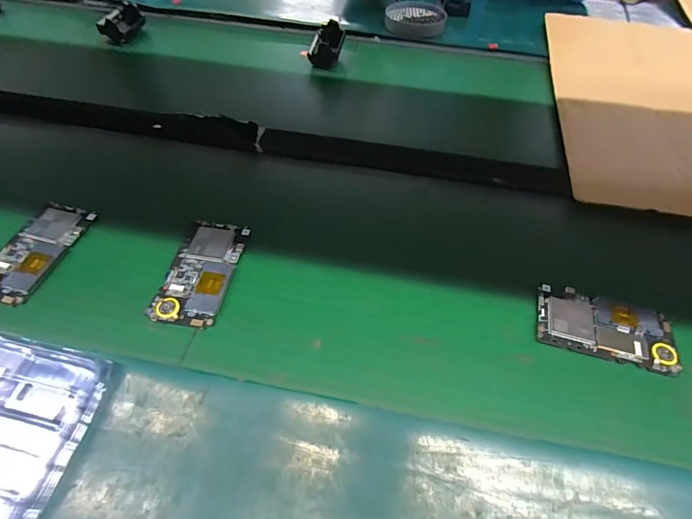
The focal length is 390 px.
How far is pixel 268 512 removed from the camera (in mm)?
282

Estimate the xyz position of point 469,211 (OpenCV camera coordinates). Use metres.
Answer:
(0.170, -0.066, 0.528)

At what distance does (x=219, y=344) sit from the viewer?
35.3cm

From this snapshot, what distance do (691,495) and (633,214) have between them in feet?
0.97

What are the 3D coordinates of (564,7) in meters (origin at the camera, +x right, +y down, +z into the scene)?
(0.499, -0.575, 0.867)

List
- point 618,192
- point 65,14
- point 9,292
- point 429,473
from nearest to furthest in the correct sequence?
point 429,473 < point 9,292 < point 618,192 < point 65,14

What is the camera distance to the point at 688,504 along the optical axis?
276mm

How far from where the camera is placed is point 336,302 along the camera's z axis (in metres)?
0.38

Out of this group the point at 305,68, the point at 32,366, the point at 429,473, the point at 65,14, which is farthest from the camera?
the point at 65,14

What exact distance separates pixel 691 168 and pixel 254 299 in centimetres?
58.9

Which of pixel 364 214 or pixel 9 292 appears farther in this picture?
pixel 364 214

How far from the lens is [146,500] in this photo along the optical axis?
11.34 inches

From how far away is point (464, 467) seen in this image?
0.29 m

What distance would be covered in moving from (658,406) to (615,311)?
88 millimetres

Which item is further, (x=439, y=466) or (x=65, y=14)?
(x=65, y=14)

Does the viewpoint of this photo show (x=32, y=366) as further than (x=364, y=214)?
No

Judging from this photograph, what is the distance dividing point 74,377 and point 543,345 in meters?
0.41

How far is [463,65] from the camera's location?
0.68 m

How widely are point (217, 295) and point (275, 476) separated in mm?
173

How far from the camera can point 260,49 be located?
2.248ft

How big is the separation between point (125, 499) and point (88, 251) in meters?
0.27

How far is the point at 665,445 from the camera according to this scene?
1.046ft

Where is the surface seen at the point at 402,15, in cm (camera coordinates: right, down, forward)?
(10.8, -46.1, 72.7)
